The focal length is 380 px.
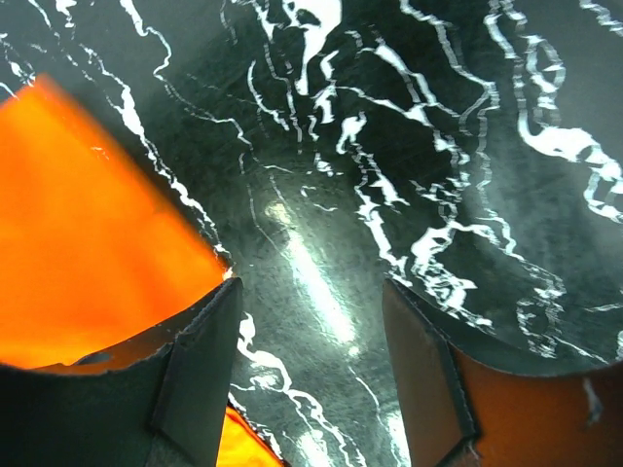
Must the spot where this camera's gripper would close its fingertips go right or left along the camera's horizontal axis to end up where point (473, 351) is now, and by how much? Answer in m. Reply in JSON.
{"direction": "right", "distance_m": 0.035}

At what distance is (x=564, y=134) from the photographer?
183 mm

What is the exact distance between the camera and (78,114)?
239 millimetres

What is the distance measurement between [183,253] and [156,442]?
0.615 ft

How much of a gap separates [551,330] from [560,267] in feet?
0.128

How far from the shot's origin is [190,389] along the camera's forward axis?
0.286ft

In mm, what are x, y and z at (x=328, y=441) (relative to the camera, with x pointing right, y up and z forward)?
(10, -151, 281)

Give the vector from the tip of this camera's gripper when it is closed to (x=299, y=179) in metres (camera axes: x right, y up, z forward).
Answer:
(-0.008, 0.053, 0.072)

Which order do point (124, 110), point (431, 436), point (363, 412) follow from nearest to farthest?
point (431, 436)
point (124, 110)
point (363, 412)

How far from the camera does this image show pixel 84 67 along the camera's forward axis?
23.0 centimetres

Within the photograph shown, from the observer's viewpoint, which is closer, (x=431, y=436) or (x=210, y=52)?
(x=431, y=436)

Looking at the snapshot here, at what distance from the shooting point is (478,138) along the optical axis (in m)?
0.192

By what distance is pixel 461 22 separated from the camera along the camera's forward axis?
178mm

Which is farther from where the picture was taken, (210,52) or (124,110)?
(124,110)

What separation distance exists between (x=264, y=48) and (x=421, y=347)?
176mm

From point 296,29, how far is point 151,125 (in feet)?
0.344

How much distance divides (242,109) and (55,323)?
184mm

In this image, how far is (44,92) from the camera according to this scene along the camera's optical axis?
23.6 cm

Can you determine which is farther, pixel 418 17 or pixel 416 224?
pixel 416 224

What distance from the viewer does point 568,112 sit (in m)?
0.179

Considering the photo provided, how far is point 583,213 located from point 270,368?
0.214 m

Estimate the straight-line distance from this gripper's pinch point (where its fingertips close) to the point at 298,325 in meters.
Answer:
0.112

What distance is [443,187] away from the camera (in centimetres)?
20.4

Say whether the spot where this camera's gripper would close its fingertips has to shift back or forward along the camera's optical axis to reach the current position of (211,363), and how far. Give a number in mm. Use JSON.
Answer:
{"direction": "back", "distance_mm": 45}

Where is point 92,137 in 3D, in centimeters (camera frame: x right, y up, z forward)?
(-14.3, 6.4, 24.2)

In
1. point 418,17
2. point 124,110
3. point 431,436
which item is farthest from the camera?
point 124,110

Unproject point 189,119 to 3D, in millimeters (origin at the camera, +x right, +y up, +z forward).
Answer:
(-75, 70, 225)
